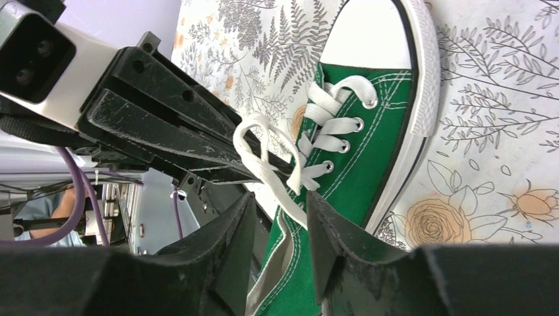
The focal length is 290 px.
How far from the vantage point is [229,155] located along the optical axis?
0.583ft

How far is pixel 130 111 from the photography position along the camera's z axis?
0.166 meters

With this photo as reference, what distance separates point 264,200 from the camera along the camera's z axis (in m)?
0.331

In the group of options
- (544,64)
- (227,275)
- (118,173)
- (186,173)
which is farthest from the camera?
(118,173)

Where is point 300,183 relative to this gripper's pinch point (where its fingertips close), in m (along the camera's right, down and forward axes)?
(0.012, -0.004, 0.028)

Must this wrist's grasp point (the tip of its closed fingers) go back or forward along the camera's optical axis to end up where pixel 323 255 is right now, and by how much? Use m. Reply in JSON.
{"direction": "back", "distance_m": 0.062}

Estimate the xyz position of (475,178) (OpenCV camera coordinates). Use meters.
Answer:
(0.114, 0.010, 0.166)

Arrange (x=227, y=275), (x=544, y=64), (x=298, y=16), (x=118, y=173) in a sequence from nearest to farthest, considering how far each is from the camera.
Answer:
(x=227, y=275) < (x=544, y=64) < (x=298, y=16) < (x=118, y=173)

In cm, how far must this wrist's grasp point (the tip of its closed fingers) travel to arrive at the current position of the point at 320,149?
5.8

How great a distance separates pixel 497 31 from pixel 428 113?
0.184 ft

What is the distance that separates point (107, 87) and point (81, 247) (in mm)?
161

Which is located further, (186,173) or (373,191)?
(186,173)

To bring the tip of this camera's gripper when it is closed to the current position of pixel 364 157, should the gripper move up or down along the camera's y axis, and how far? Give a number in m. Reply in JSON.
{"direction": "up", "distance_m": 0.021}

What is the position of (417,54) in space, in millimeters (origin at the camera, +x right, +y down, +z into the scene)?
(79, -62, 165)

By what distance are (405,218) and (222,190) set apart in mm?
270

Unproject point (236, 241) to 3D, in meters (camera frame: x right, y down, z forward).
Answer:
(-0.014, 0.025, 0.088)

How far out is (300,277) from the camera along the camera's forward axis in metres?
0.213

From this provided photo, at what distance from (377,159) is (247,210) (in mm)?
105

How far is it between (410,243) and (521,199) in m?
0.071

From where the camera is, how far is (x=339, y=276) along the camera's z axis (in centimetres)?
6.3

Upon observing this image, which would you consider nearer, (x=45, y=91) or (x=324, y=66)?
(x=45, y=91)

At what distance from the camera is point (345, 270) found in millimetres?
57

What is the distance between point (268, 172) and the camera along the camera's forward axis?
0.550 ft

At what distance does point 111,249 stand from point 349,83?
0.556 ft

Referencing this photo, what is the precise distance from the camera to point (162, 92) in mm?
172

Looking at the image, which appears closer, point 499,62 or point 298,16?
point 499,62

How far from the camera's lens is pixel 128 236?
95.9cm
